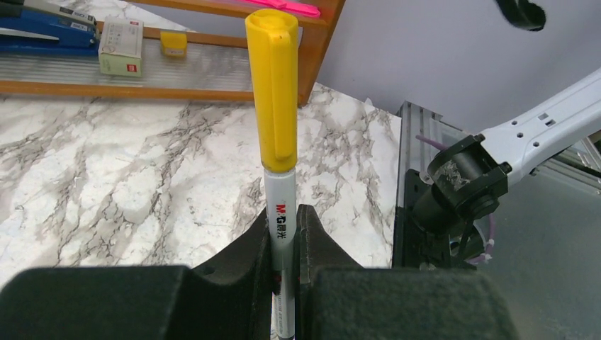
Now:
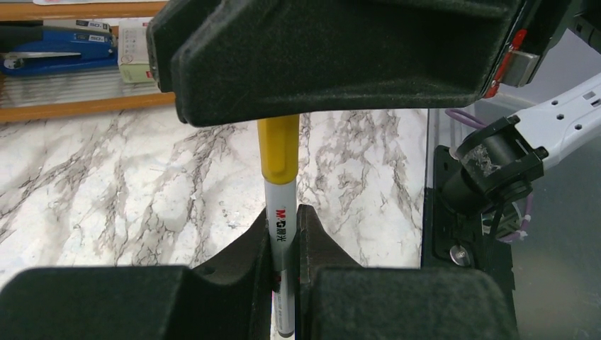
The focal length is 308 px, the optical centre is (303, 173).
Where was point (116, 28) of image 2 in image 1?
[101, 23]
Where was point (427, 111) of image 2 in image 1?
[399, 139]
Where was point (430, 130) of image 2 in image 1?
[402, 156]
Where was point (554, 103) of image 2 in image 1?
[514, 123]
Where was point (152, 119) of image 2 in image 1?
[126, 112]
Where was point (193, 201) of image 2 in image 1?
[158, 195]
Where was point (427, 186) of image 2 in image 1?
[398, 205]
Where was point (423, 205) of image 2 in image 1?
[394, 222]
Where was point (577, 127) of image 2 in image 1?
[535, 144]
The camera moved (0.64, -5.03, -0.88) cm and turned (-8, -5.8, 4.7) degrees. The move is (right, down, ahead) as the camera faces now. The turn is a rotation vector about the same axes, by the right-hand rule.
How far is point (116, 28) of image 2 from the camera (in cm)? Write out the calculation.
Match in image 1: (101, 23)
Lens distortion: small
Without the rotation = (101, 23) rotated by (8, 5.8, -4.7) degrees = (117, -6)
Shift in y = -6 - 28 = -34 px
Pixels from centre = -6 - 173 = -179 px
Depth = (focal length * move down - pixels from centre * move ahead) / shift = (308 * (-5.03) - (-179) * (-0.88)) / (-34) = (-1549.24 - 157.52) / (-34) = -1706.76 / (-34) = 50.2 cm
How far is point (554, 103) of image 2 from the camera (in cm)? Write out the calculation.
Match in image 1: (514, 123)
Lens distortion: small
Without the rotation = (514, 123) rotated by (8, 5.8, -4.7) degrees = (566, 51)
Shift in y = 51 - 103 = -52 px
Pixels from centre = 51 - 173 = -122 px
Depth = (focal length * move down - pixels from centre * move ahead) / shift = (308 * (-5.03) - (-122) * (-0.88)) / (-52) = (-1549.24 - 107.36) / (-52) = -1656.6 / (-52) = 31.9 cm
